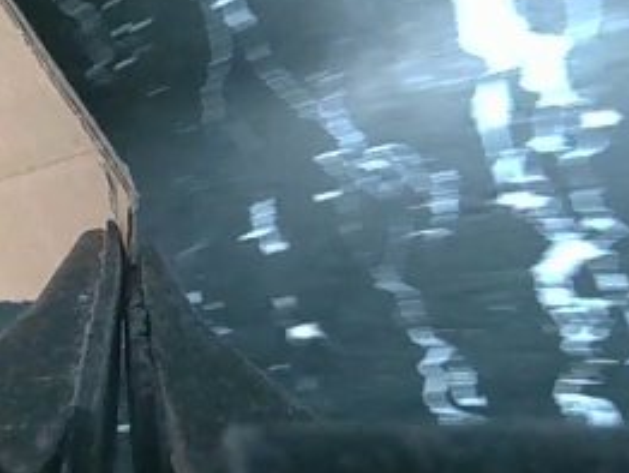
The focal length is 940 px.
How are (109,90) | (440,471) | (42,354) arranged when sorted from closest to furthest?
(440,471) → (42,354) → (109,90)

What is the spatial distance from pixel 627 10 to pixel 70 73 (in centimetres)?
14.3

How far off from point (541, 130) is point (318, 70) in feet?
0.196

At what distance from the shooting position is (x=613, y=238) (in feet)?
0.891

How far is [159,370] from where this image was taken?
0.092 m

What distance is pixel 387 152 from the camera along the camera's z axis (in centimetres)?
26.0

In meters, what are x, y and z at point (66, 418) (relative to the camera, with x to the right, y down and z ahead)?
(-0.021, 0.015, 0.078)

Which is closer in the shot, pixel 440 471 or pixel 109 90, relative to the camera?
pixel 440 471

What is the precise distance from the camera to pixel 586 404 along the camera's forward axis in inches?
11.55

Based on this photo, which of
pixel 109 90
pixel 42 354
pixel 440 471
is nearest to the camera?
pixel 440 471

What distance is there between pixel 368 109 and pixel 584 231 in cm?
6.7

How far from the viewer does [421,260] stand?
274mm

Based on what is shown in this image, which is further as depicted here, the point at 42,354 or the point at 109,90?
the point at 109,90

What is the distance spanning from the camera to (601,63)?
0.251 meters

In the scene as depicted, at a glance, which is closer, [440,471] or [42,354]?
[440,471]

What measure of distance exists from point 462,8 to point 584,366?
0.360ft

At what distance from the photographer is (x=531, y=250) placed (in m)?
0.273

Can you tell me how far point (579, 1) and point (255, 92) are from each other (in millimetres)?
84

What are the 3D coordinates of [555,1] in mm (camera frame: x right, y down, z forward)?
(59, -59, 244)

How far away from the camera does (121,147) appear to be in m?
0.258

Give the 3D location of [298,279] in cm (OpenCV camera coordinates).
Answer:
(-0.5, 1.2, 27.6)

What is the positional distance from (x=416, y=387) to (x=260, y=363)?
1.80 inches

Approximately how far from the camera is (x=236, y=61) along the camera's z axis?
0.249 m
